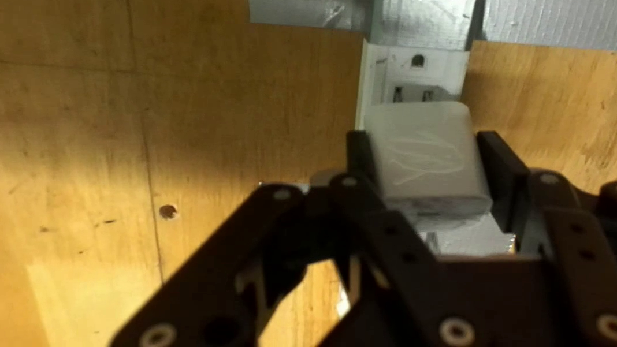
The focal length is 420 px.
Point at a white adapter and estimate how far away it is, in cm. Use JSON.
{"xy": [419, 146], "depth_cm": 15.9}
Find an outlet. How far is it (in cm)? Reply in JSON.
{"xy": [416, 76], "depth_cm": 18.0}
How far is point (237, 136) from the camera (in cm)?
21.9
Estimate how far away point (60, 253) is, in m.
0.245
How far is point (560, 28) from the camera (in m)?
0.201
